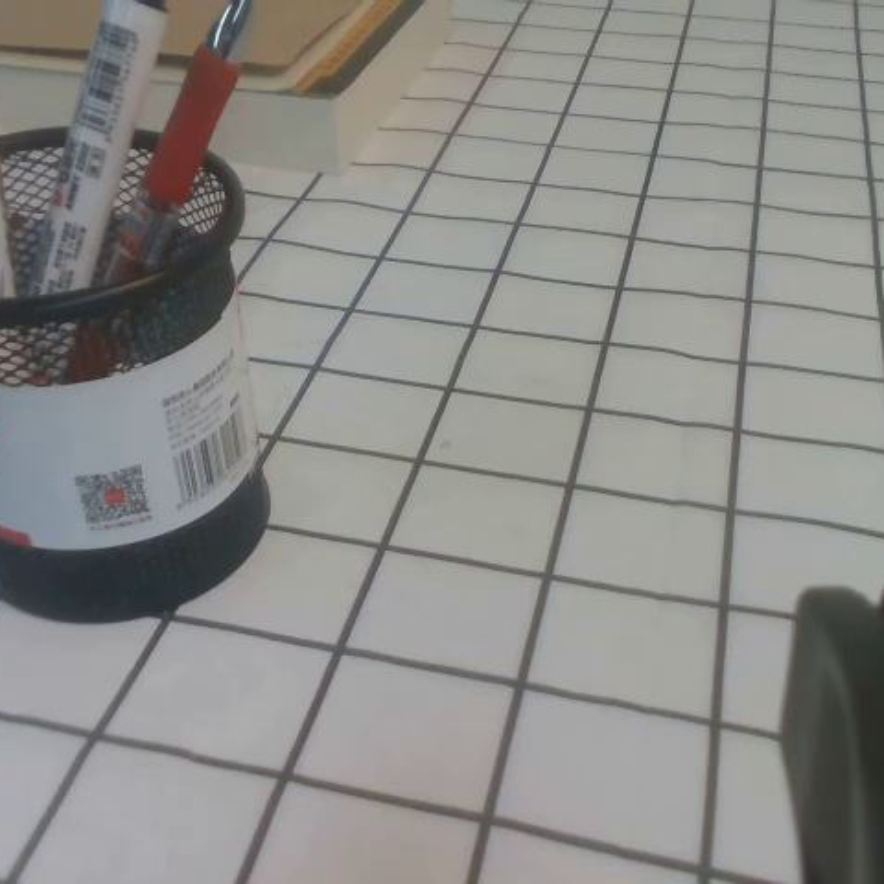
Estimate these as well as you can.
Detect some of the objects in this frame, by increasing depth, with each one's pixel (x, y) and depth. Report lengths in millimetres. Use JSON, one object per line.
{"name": "red pen", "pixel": [214, 70], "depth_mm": 266}
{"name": "white marker", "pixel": [115, 87], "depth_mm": 279}

